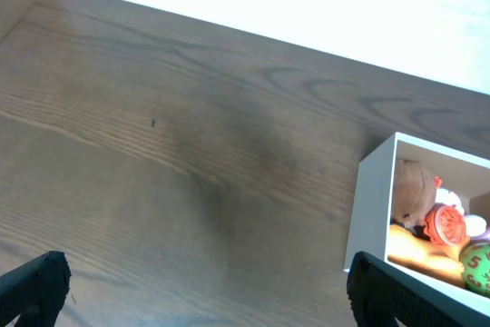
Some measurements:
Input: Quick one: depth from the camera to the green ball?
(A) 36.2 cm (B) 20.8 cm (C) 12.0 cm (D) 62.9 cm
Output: (A)
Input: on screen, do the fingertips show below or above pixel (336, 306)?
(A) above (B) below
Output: (A)
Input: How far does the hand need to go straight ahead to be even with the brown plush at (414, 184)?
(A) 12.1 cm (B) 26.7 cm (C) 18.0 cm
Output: (B)
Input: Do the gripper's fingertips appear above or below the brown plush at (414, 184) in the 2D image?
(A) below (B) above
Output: (A)
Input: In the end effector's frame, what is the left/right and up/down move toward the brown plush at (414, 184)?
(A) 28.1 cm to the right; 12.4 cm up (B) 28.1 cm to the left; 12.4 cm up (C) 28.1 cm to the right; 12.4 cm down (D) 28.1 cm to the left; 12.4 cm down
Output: (C)
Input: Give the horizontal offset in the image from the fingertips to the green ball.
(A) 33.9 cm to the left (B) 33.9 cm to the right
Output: (B)
